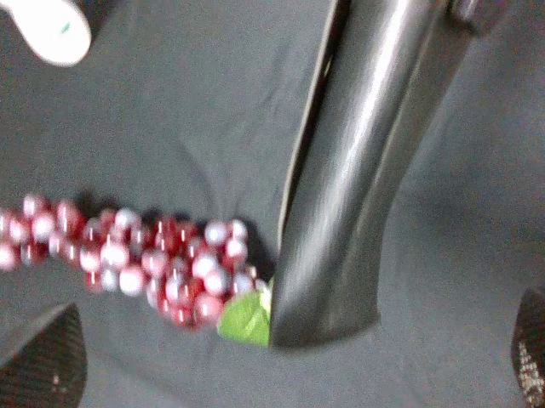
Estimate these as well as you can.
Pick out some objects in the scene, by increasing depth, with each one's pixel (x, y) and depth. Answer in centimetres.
- black plastic handle: [396, 60], 13.4 cm
- white plastic spoon: [58, 31], 46.6 cm

